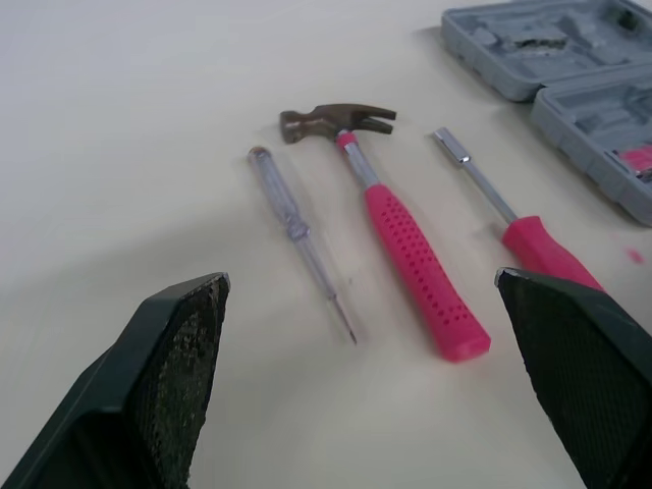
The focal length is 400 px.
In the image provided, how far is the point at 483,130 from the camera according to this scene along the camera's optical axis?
276 millimetres

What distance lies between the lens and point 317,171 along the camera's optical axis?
0.802 feet

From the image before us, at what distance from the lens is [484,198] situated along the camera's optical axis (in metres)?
0.238

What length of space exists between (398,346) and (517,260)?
8.4 centimetres

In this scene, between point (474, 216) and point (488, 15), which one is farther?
point (488, 15)

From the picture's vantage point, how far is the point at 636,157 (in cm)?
24.9

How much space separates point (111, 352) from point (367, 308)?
0.141 metres

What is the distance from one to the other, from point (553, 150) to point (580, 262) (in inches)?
3.68

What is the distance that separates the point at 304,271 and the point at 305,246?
16mm

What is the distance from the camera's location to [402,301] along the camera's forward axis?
0.640 ft

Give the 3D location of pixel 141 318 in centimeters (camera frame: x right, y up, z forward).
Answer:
(-3.2, -1.3, 6.9)

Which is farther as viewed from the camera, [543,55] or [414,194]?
[543,55]

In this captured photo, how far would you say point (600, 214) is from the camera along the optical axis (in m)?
0.234

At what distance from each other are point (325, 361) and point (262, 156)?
13.1cm

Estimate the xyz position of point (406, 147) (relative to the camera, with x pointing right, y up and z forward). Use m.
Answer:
(0.052, 0.064, 0.262)

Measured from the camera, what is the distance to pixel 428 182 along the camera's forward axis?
244mm

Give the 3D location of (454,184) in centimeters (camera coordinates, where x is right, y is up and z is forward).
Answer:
(7.8, 3.6, 24.3)

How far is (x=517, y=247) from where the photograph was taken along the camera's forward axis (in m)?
0.212

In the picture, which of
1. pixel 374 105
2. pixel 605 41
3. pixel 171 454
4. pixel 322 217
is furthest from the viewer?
pixel 605 41

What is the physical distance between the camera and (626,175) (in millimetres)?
230

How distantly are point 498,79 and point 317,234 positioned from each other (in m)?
0.206

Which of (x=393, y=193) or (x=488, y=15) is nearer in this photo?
(x=393, y=193)

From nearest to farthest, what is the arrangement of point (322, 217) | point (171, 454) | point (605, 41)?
point (171, 454) → point (322, 217) → point (605, 41)
